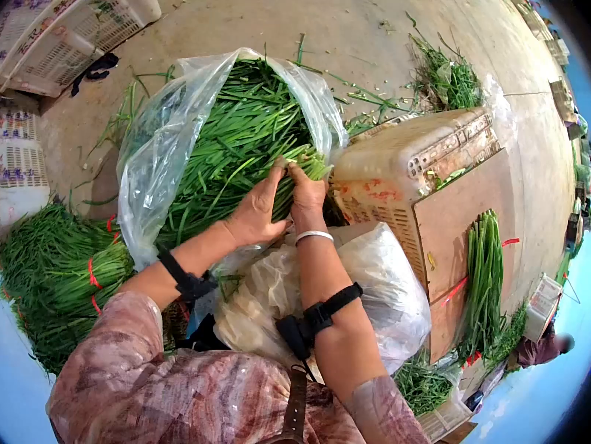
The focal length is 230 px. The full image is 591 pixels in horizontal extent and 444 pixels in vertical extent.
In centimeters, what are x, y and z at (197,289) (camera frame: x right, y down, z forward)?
(-16.5, 11.6, 34.8)

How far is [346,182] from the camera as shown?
567mm

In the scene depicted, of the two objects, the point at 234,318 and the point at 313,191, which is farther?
the point at 313,191

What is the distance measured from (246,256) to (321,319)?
0.790ft

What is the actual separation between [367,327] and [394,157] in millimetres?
267

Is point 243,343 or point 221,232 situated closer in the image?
point 243,343

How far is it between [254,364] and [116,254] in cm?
44.3

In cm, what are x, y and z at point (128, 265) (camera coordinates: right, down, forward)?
(-39.1, 10.4, 42.0)

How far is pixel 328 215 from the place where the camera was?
0.678 metres

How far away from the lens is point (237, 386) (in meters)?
0.179

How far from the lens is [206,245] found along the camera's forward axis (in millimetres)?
329

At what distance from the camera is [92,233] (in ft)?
1.597

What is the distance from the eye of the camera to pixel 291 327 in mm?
297

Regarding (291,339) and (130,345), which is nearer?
(130,345)

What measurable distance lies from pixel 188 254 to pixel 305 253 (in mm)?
179

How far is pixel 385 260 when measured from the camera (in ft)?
1.071

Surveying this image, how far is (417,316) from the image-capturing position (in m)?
0.310

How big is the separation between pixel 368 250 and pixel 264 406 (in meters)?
0.263

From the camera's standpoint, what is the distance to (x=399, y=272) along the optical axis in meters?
0.323

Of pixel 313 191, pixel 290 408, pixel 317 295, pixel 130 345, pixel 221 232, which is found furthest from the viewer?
pixel 313 191

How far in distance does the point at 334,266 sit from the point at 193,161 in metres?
0.356

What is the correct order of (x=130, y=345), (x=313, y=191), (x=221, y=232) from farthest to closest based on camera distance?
1. (x=313, y=191)
2. (x=221, y=232)
3. (x=130, y=345)

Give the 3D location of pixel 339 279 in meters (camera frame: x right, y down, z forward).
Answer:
(0.063, 0.080, 0.306)
